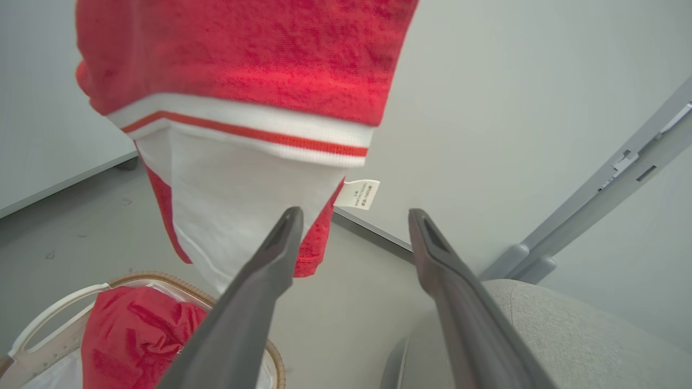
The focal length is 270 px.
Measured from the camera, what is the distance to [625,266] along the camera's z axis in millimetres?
552

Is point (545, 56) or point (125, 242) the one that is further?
point (125, 242)

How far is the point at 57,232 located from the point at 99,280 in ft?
0.549

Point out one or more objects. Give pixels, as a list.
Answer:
- white panel [234, 180]

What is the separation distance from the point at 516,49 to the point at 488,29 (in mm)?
59

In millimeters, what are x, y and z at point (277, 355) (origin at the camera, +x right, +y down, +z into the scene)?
(-96, 229, 370)

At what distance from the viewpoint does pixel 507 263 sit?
635mm

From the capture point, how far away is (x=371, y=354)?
1.834 feet

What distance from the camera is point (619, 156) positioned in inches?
18.27

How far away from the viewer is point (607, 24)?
38.0 centimetres

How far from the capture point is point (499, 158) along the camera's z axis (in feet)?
1.760

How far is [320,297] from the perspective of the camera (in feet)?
2.044

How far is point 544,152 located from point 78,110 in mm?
922

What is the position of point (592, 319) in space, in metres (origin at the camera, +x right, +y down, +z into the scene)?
(0.317, 0.161, 0.325)

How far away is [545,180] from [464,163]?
0.160 metres

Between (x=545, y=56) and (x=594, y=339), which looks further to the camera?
(x=545, y=56)

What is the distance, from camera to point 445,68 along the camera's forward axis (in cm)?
49.0

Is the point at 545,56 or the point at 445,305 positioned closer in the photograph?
the point at 445,305
